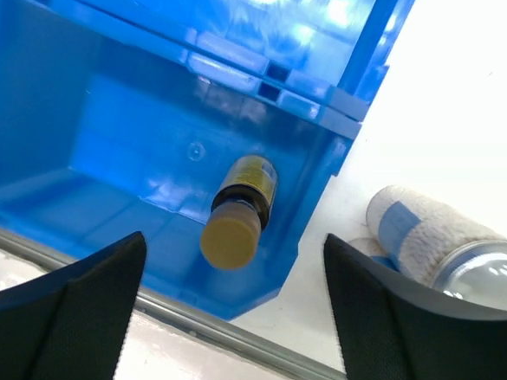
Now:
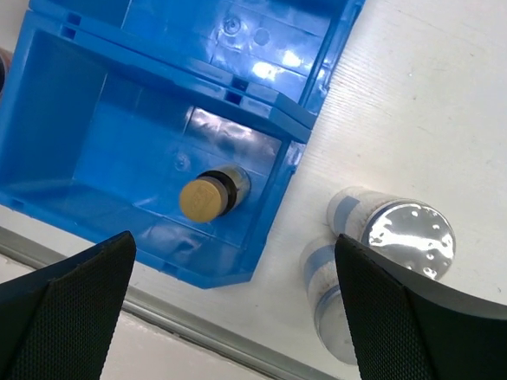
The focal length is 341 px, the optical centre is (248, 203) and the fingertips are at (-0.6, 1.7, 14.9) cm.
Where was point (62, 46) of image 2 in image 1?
[37, 10]
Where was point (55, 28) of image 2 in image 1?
out of view
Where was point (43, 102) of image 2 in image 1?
[19, 86]
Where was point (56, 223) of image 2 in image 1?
[49, 242]
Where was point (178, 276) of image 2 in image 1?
[197, 306]
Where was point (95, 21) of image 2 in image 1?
out of view
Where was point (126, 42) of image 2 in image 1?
[120, 11]
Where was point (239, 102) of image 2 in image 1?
[277, 98]
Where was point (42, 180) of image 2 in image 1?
[29, 176]
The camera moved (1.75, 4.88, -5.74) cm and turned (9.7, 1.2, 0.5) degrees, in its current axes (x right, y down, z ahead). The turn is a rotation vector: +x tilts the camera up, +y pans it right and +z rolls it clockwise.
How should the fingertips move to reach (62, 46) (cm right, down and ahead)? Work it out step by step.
Same point in image 1: (37, 10)
Lens distortion: small
Without the rotation = (37, 10) rotated by (-9.7, -1.2, -0.5) degrees = (42, 80)
Parallax in y = 80 − 46 = 34 px
Pixels from centre = 80 − 203 = -123 px
Depth = (focal length × move down − pixels from centre × move ahead) / parallax = (341 × 4.88 − (-123) × (-5.74)) / 34 = (1664.08 − 706.02) / 34 = 958.06 / 34 = 28.2 cm
Right of the camera ≈ -15.6 cm
Down from the camera ≈ -13.2 cm
Offset = (right, down, depth) − fingertips = (-15.6, -13.2, 28.2) − (-0.6, 1.7, 14.9) = (-15.0, -14.9, 13.3) cm
Between the fingers? no
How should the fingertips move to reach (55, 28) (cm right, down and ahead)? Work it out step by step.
Same point in image 1: out of view, so can't triangulate
Estimated depth ≈ 25.3 cm
Right of the camera ≈ -14.6 cm
Down from the camera ≈ -13.2 cm
Offset = (right, down, depth) − fingertips = (-14.6, -13.2, 25.3) − (-0.6, 1.7, 14.9) = (-14.0, -14.9, 10.4) cm
Between the fingers? no
